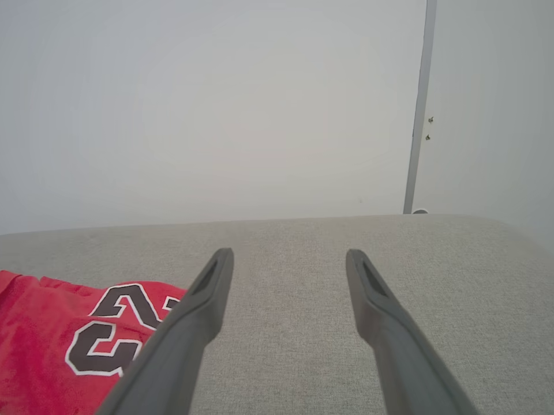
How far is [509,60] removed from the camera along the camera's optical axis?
520 mm

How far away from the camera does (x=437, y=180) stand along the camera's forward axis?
63.7 cm

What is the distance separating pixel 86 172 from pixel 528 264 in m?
0.854

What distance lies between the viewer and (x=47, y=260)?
17.39 inches

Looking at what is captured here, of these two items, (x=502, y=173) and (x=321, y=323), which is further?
(x=502, y=173)

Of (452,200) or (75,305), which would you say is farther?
(452,200)

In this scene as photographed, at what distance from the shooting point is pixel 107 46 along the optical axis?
1.810 ft

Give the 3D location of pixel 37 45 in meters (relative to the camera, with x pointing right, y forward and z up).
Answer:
(-0.477, 0.556, 0.324)

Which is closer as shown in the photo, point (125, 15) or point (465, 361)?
point (465, 361)

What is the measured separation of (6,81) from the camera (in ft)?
1.971

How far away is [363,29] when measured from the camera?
51.1 centimetres

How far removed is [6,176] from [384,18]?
3.077ft

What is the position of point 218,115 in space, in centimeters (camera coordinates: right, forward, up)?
(-12.3, 60.4, 19.4)

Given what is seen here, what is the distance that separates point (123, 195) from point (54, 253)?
0.872ft

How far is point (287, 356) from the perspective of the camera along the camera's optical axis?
0.809 ft

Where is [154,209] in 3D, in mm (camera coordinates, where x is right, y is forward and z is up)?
(-304, 715, -5)

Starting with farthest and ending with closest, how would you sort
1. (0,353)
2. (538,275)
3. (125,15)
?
1. (125,15)
2. (538,275)
3. (0,353)

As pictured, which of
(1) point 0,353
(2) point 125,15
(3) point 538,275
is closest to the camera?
(1) point 0,353

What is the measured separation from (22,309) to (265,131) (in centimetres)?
48.4

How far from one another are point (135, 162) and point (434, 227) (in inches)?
24.75

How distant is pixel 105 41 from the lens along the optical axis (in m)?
0.547

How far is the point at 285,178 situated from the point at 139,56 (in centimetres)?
38.2

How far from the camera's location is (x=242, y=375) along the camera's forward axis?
0.775 ft
